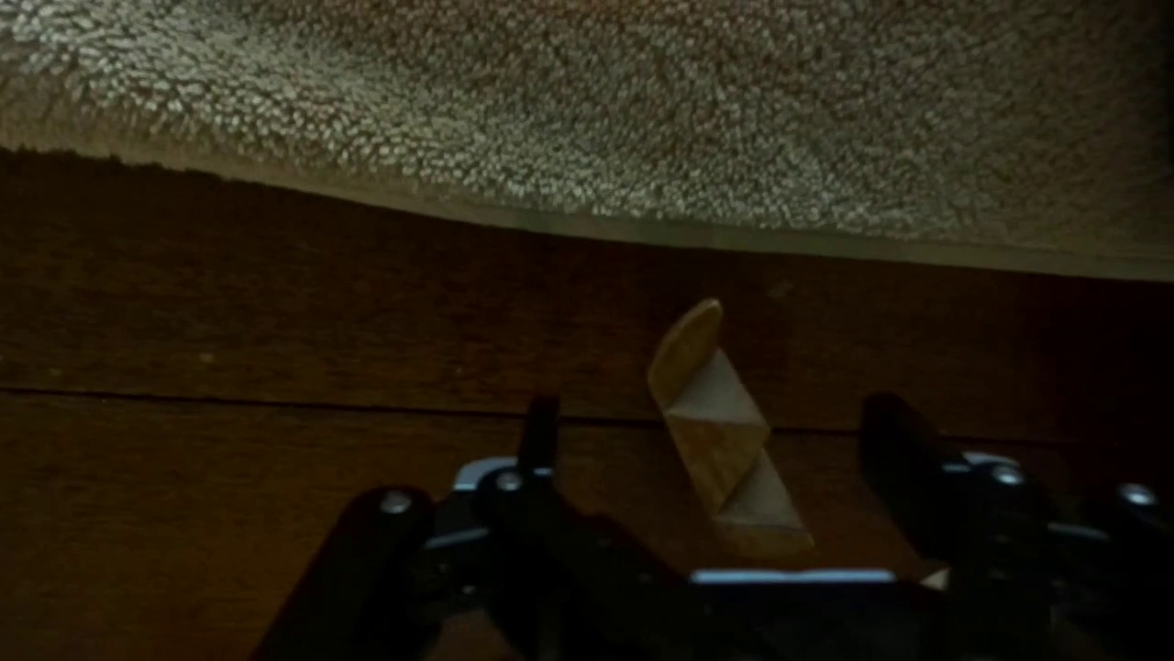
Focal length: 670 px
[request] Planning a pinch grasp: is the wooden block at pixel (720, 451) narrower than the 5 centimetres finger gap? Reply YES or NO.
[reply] YES
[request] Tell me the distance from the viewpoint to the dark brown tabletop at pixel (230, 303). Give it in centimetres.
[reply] 16.5 centimetres
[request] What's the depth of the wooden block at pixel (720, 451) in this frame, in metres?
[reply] 0.182 metres
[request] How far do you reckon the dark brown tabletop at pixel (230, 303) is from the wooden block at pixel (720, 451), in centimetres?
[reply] 13.0 centimetres
